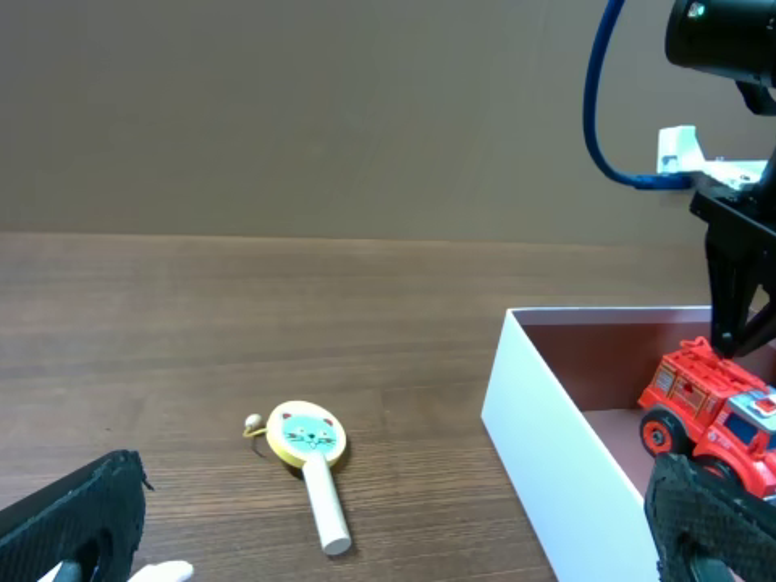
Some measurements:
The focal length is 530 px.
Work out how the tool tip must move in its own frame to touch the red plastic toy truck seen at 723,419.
right: 19.3 cm, down: 13.3 cm, forward: 17.6 cm
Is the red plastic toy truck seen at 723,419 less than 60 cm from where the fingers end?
yes
